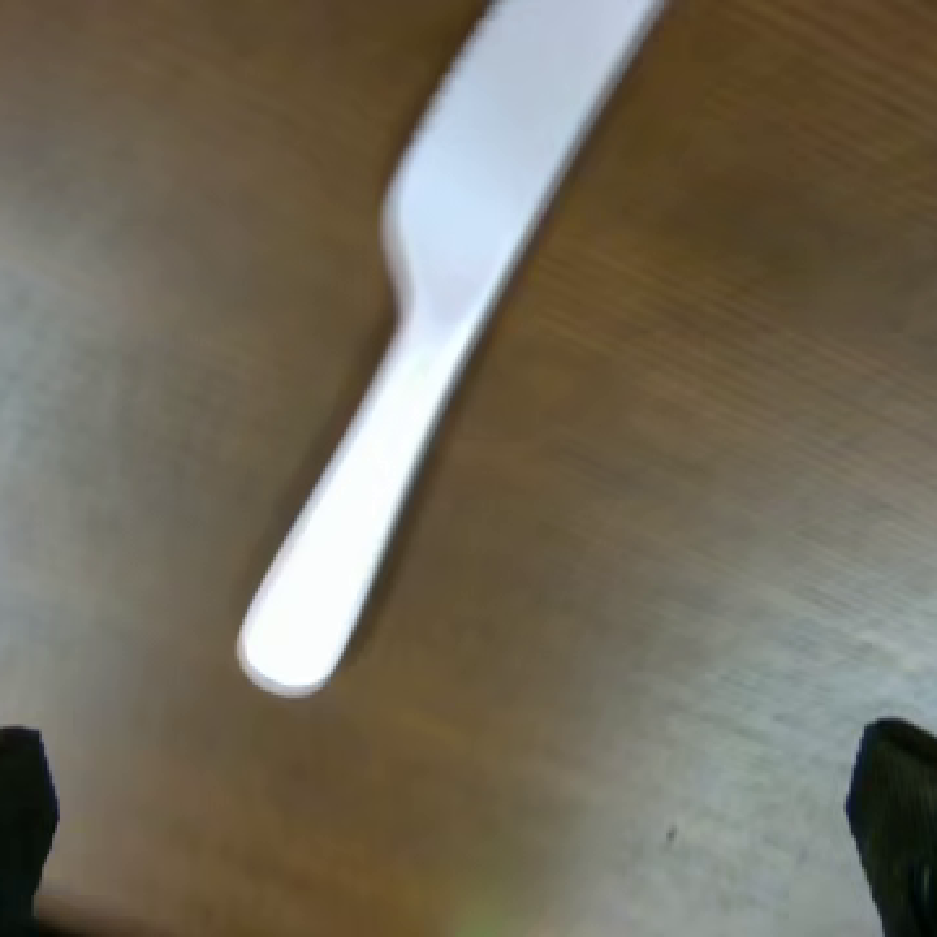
* **gripper translation to the pale plastic knife (mm; positive means right and up and forward):** 12, 70, 68
